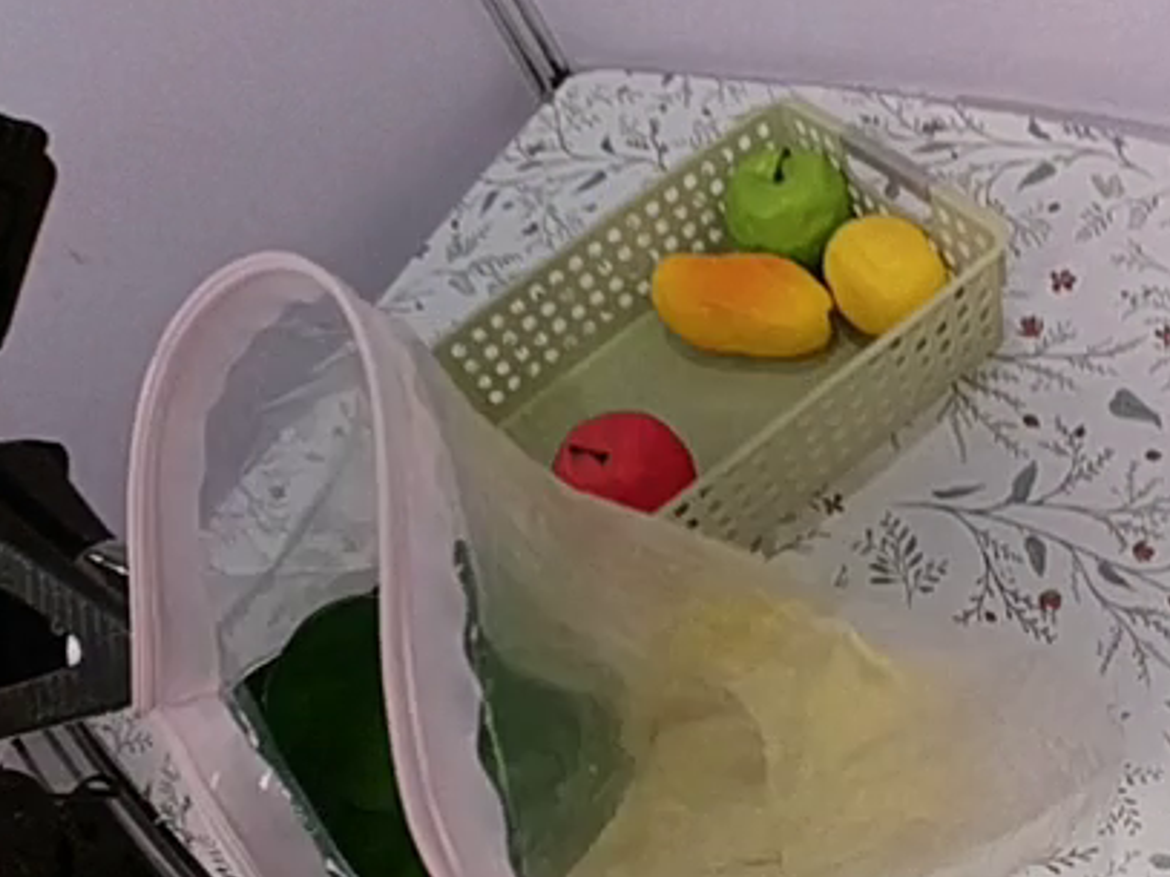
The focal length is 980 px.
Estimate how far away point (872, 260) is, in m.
0.52
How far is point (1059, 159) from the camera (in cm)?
58.3
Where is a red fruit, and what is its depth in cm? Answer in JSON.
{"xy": [622, 455], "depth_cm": 50.1}
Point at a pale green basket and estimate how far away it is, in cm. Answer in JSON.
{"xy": [570, 346], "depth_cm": 62.9}
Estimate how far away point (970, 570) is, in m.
0.46
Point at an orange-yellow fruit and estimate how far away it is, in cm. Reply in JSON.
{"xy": [737, 303], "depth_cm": 55.5}
